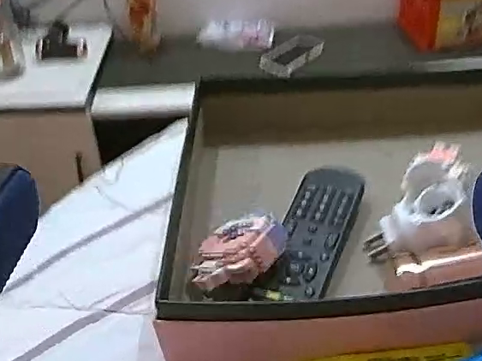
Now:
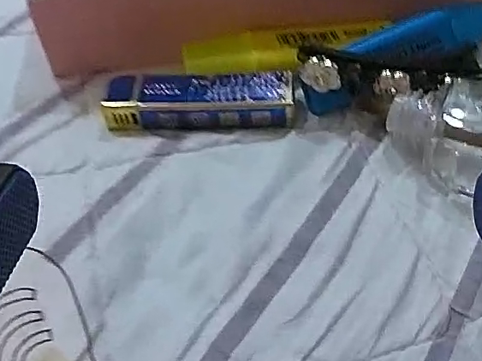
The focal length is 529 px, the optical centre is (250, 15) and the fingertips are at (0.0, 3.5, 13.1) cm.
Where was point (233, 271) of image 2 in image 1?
out of view
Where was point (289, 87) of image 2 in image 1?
out of view
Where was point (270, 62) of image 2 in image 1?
out of view
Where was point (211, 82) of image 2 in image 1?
out of view
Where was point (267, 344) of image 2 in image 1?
out of view
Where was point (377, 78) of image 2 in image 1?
out of view
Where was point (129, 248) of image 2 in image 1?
out of view
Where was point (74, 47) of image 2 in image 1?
[189, 352]
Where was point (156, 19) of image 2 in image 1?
[264, 345]
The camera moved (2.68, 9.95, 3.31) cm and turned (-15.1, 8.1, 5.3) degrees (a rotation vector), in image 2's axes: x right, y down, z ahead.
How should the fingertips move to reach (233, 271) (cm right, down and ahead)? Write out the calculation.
Same point in image 1: out of view, so can't triangulate
Depth ≈ 15.8 cm
Right of the camera ≈ -0.5 cm
Down from the camera ≈ 8.4 cm
From the fingertips = (right, down, depth) − fingertips = (-0.5, 8.4, 15.8) − (0.0, 3.5, 13.1) = (-0.5, 4.9, 2.7) cm
Between the fingers? no
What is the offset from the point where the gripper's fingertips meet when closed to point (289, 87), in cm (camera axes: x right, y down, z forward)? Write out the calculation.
Same point in image 1: out of view, so can't triangulate
Depth ≈ 21.0 cm
Right of the camera = (x − centre x) × depth ÷ focal length = (289 − 250) × 21.0 ÷ 529 = 1.5 cm
Down from the camera = (y − centre y) × depth ÷ focal length = (87 − 15) × 21.0 ÷ 529 = 2.9 cm
From the fingertips = (right, down, depth) − fingertips = (1.5, 2.9, 21.0) − (0.0, 3.5, 13.1) = (1.5, -0.6, 7.9) cm
Between the fingers? no
